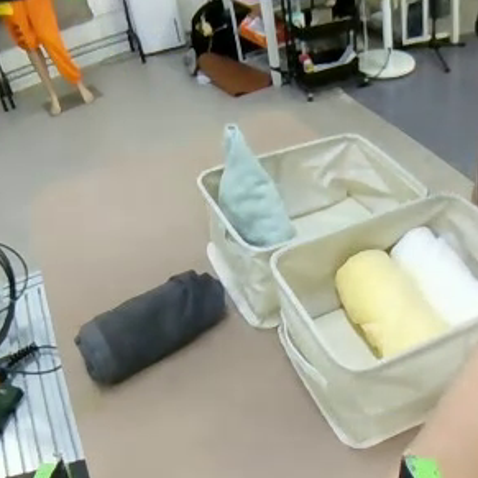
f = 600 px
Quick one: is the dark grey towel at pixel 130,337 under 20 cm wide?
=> Yep.
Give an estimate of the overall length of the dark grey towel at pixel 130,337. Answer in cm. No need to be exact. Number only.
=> 21
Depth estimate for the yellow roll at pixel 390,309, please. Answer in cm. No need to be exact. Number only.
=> 70
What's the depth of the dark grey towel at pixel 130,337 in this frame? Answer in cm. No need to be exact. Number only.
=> 75
